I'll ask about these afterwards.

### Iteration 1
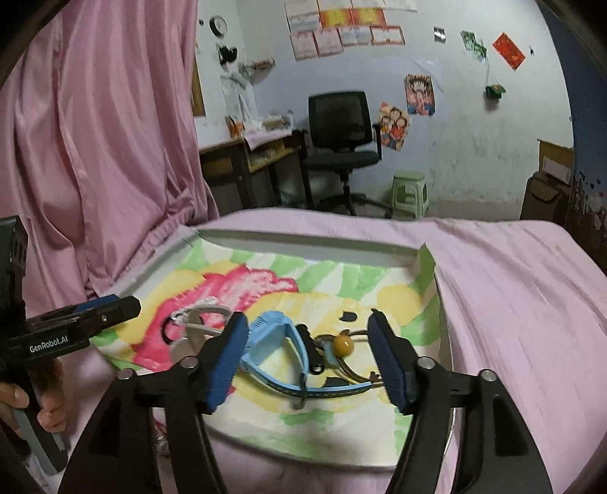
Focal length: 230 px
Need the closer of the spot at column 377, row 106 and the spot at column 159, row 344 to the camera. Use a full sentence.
Of the spot at column 377, row 106 and the spot at column 159, row 344, the lower depth value goes to the spot at column 159, row 344.
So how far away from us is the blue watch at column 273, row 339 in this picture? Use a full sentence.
As far as I can tell, the blue watch at column 273, row 339 is 18.2 centimeters from the camera.
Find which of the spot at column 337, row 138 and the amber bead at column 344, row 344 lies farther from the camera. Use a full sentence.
Of the spot at column 337, row 138 and the amber bead at column 344, row 344, the more distant from the viewpoint is the spot at column 337, row 138.
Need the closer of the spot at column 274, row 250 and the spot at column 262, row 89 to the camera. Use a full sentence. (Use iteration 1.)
Of the spot at column 274, row 250 and the spot at column 262, row 89, the camera is closer to the spot at column 274, row 250.
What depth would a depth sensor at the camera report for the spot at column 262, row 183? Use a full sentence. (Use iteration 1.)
The distance from the camera to the spot at column 262, row 183 is 194.2 centimeters.

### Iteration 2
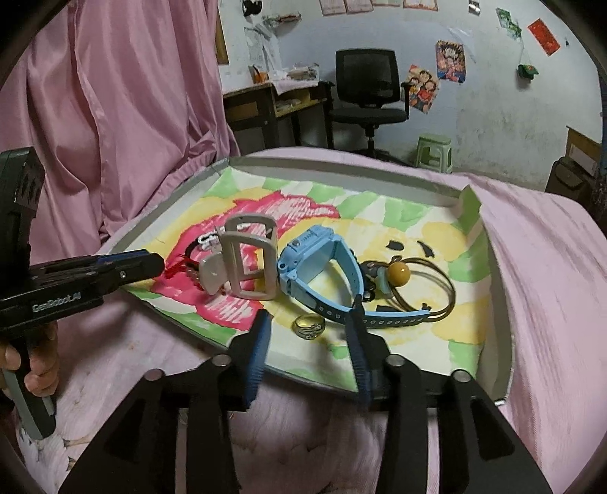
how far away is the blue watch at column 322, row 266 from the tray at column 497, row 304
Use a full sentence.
Measured in 3D, the distance from the tray at column 497, row 304 to the blue watch at column 322, row 266 is 14.1 centimeters.
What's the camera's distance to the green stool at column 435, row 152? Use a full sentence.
The distance between the lens and the green stool at column 435, row 152 is 140.0 centimeters.
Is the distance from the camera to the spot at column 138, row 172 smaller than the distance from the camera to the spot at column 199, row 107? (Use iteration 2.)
Yes
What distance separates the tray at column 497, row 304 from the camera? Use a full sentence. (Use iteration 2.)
The estimated depth of the tray at column 497, row 304 from the camera is 12.6 centimeters.
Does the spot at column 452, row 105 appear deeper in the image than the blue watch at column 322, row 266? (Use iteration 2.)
Yes
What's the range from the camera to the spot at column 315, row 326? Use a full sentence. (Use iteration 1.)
The spot at column 315, row 326 sits 22.2 centimeters from the camera.
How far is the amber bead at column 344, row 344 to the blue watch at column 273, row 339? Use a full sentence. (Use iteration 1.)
Taking depth into account, the amber bead at column 344, row 344 and the blue watch at column 273, row 339 are 5.7 centimeters apart.
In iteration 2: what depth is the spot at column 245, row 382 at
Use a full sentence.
The photo places the spot at column 245, row 382 at a depth of 7.0 centimeters.
